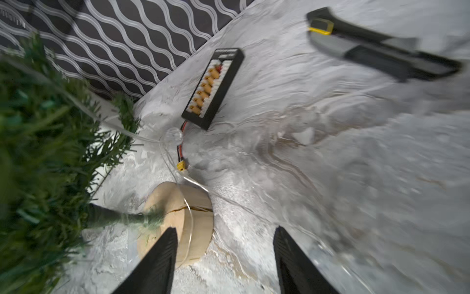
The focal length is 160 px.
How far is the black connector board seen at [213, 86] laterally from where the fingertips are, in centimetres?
2.7 centimetres to the left
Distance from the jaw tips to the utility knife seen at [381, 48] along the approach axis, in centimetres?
11.3 centimetres
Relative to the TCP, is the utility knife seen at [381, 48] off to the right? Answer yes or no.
yes
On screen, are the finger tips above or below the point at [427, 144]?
below
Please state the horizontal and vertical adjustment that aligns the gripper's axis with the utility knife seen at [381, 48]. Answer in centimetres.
14.2 centimetres to the right and 9.4 centimetres up
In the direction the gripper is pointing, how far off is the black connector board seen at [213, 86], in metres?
0.237 metres
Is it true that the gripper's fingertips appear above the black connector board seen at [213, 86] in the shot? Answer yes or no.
no
